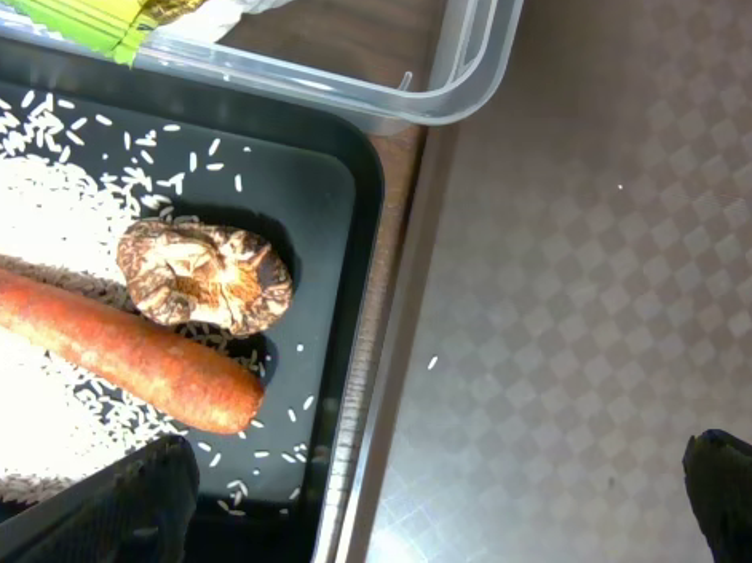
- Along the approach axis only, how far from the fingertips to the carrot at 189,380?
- 8.3 centimeters from the fingertips.
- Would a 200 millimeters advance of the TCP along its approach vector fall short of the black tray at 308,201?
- no
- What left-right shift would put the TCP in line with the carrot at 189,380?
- 9.3 centimeters left.
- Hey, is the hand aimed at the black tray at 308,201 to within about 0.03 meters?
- no
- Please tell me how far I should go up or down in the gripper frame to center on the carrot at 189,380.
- You'd move 4.6 centimeters down.
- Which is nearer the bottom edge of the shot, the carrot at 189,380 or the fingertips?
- The fingertips are nearer the bottom of the shot than the carrot at 189,380.
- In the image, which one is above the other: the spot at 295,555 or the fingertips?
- The fingertips appear above the spot at 295,555 in the image.
